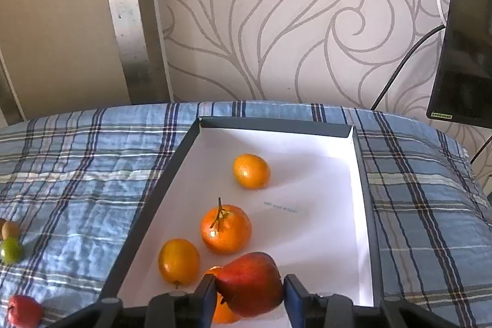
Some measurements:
Operator: Reading the photo right to left like a line of Arabic text, do you come to the tray at x=144, y=225 before or after the photo's centre?
Robot: after
Operator: Suppose the tray at x=144, y=225 gets nudged to the right in the picture; would it end up more centred?
Robot: yes
